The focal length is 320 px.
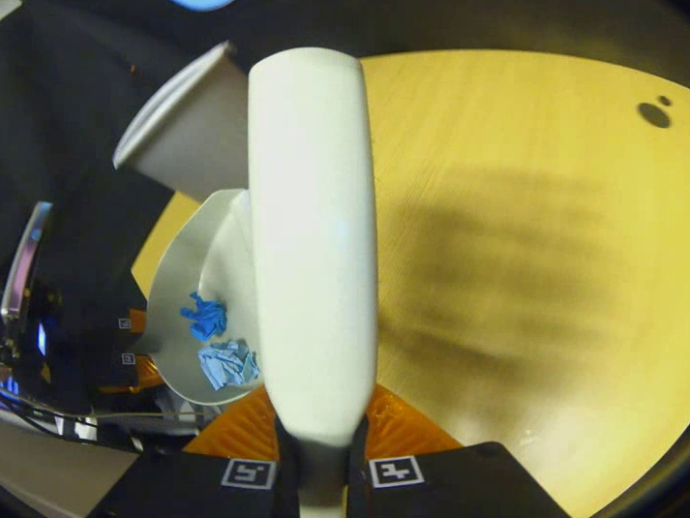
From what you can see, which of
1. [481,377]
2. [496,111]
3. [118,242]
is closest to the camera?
[481,377]

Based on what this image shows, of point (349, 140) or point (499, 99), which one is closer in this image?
point (349, 140)

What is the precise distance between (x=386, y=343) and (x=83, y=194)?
82.7 cm

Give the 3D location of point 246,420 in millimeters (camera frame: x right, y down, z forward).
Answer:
(-32, 63, 89)

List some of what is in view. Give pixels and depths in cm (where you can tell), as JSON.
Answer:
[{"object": "dustpan", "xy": [196, 264]}, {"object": "white broom", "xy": [313, 264], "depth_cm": 8.5}]

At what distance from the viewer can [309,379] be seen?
88 millimetres

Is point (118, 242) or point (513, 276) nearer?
point (513, 276)

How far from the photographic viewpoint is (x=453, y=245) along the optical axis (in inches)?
8.44

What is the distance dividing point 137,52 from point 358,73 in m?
0.690

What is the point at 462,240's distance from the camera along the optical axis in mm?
212

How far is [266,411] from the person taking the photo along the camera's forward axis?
0.096 meters

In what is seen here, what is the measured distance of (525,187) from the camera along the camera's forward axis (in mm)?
198

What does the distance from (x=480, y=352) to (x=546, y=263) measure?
0.258 feet

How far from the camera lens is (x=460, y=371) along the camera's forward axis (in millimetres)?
178

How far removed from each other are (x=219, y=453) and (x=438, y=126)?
0.311m

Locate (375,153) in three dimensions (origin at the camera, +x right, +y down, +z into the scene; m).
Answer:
(0.032, -0.117, 0.288)

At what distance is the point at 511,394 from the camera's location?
0.513 ft

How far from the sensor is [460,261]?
20.8 cm
